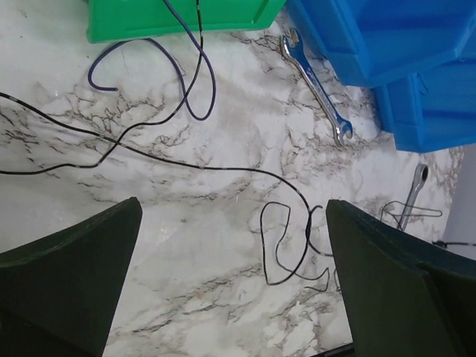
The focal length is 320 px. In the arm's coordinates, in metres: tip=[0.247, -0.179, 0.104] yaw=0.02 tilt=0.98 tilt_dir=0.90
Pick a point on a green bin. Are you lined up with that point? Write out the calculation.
Green bin: at (245, 0)
Going straight down, the gripper lands at: (147, 177)
Gap right in the picture ≈ 0.046 m
Gap up in the picture ≈ 0.108 m
Picture right, in the arm's axes = (cos(yaw), sin(yaw)) = (cos(0.02), sin(0.02)) = (1.000, 0.020)
Picture up, in the arm's axes = (-sin(yaw), cos(yaw)) = (-0.020, 1.000)
Move = gap right × picture right + gap up × picture up = 0.046 × (1.000, 0.020) + 0.108 × (-0.020, 1.000) = (0.044, 0.109) m
Target = tip + move = (0.247, -0.179) + (0.044, 0.109) = (0.291, -0.070) m
Length of the move = √(0.044² + 0.109²) = 0.118 m
Lined up (within 0.02 m)? 0.118 ≥ 0.02, so no
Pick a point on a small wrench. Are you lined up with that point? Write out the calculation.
Small wrench: at (293, 52)
Going straight down, the gripper lands at: (147, 177)
Gap right in the picture ≈ 0.137 m
Gap up in the picture ≈ 0.093 m
Picture right, in the arm's axes = (cos(yaw), sin(yaw)) = (cos(0.02), sin(0.02)) = (1.000, 0.020)
Picture up, in the arm's axes = (-sin(yaw), cos(yaw)) = (-0.020, 1.000)
Move = gap right × picture right + gap up × picture up = 0.137 × (1.000, 0.020) + 0.093 × (-0.020, 1.000) = (0.135, 0.096) m
Target = tip + move = (0.247, -0.179) + (0.135, 0.096) = (0.382, -0.083) m
Length of the move = √(0.135² + 0.096²) = 0.166 m
Lined up (within 0.02 m)? 0.166 ≥ 0.02, so no
